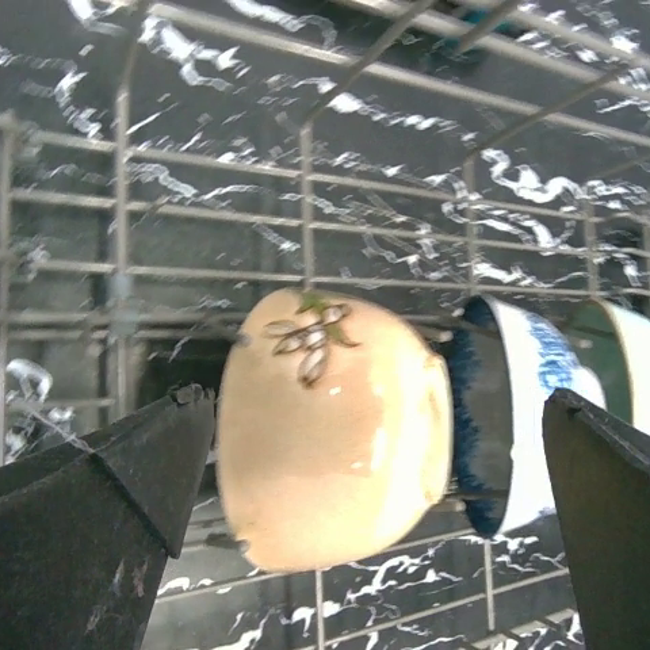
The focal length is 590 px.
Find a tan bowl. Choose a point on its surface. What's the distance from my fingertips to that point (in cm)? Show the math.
Where the fingertips would meet: at (373, 400), depth ≈ 14.9 cm
Tan bowl: at (333, 436), depth ≈ 19.8 cm
Ahead = object depth - fingertip depth = 19.8 - 14.9 = 4.9 cm
Right of the fingertips ≈ -1.6 cm
Down from the fingertips ≈ 1.8 cm
Distance = √(ahead² + right² + down²) = √(4.9² + (-1.6)² + 1.8²) = 5.5 cm
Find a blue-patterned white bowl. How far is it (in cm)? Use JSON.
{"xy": [509, 369], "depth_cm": 24.6}
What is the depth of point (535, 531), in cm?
41.8
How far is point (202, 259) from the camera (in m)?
0.309
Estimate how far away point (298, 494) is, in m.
0.198
